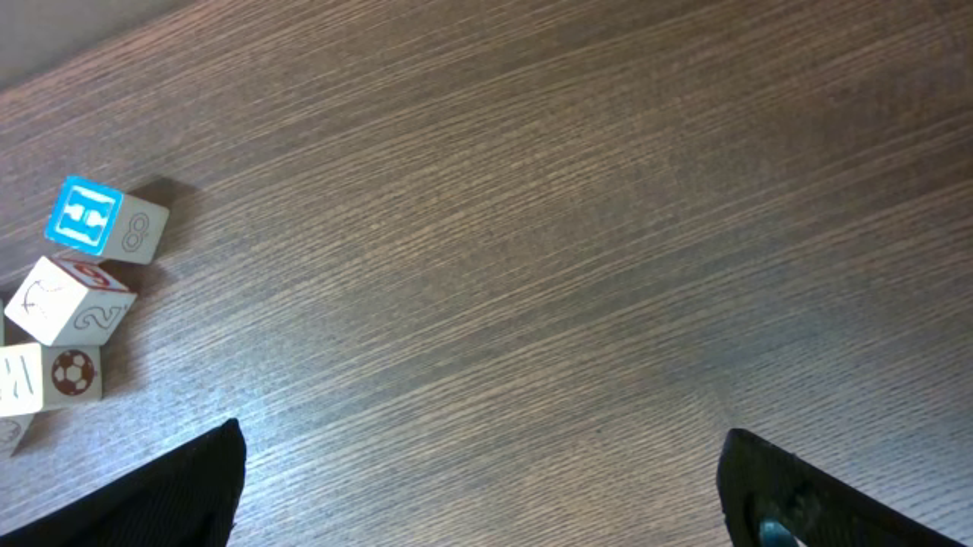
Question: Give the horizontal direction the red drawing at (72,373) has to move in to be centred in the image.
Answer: right

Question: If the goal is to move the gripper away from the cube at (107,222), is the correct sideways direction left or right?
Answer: right

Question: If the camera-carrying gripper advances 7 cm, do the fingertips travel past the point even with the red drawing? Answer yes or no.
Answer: no

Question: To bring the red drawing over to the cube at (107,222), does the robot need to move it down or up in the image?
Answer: up

